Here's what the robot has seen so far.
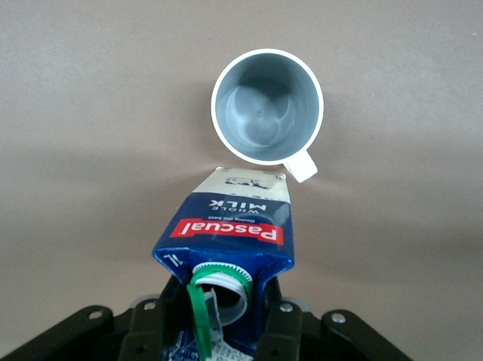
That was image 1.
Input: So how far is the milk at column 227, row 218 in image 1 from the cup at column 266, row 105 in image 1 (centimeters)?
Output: Around 17.8 cm.
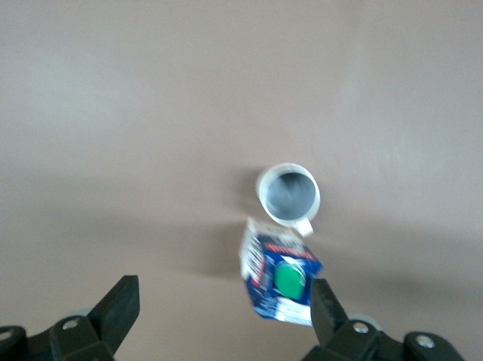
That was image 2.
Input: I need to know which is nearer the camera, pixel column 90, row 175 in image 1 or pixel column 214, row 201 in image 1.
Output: Pixel column 214, row 201 in image 1.
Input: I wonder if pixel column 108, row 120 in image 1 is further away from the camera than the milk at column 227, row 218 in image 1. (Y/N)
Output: Y.
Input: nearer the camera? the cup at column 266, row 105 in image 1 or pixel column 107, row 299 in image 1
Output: The cup at column 266, row 105 in image 1.
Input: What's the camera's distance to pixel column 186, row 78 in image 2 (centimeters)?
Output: Around 48.3 cm.
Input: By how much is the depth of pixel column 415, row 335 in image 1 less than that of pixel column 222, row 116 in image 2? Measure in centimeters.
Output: 13.9 cm.
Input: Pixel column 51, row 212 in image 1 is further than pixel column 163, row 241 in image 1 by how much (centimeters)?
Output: Around 19.2 cm.
